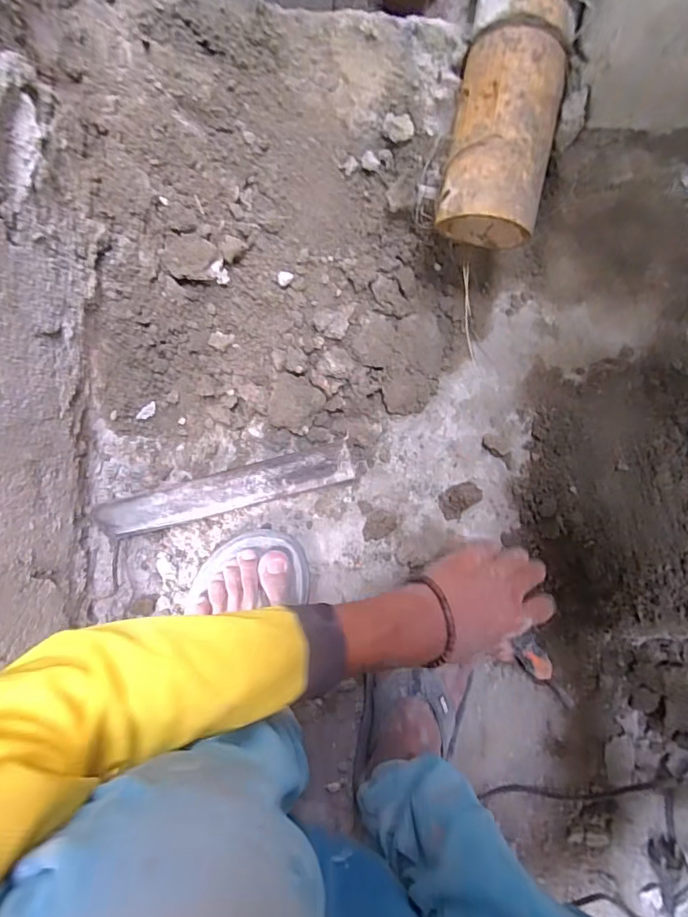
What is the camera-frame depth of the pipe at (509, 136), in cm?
38.0
